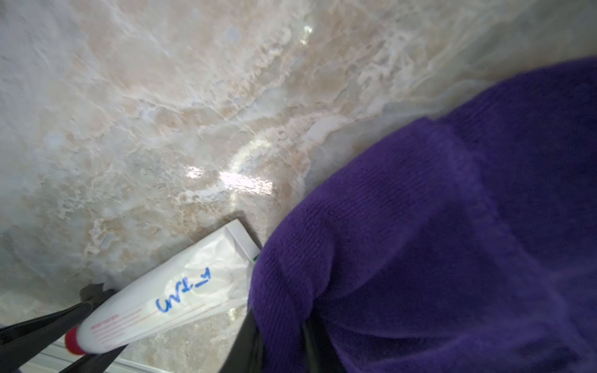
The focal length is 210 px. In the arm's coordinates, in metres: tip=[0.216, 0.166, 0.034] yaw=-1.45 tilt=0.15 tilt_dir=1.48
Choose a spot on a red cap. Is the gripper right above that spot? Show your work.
Red cap: pixel (73, 347)
Spot straight below the gripper: (297, 260)
Offset right in the picture ≈ -0.141 m
Offset up in the picture ≈ -0.061 m
Picture right, in the arm's axes = (cos(yaw), sin(yaw)) = (cos(-1.45), sin(-1.45)) = (0.121, -0.993)
Picture up, in the arm's axes = (-sin(yaw), cos(yaw)) = (0.993, 0.121)
Move = offset right × picture right + offset up × picture up = -0.141 × (0.121, -0.993) + (-0.061) × (0.993, 0.121) = (-0.078, 0.133) m
New position = tip + move = (0.216, 0.166) + (-0.078, 0.133) = (0.138, 0.299) m
Length of the move = √((-0.078)² + 0.133²) = 0.154 m
Lined up (within 0.02 m)? 0.154 ≥ 0.02, so no
